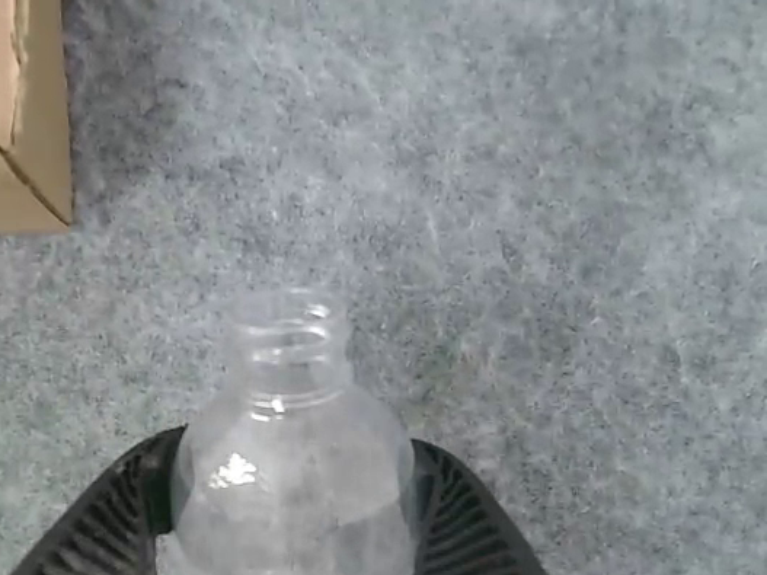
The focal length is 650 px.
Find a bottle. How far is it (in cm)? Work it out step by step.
Location: (296, 517)
Opposite edges: (172, 493), (414, 493)
Size in pixels = 414 − 172 = 242 px
Physical size ≈ 4.6 cm
Distance = focal length × physical size / size in pixels = 650 × 4.6 / 242 = 12.4 cm
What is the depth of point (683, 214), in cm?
20.9
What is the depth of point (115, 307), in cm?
18.7
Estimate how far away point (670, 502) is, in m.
0.20
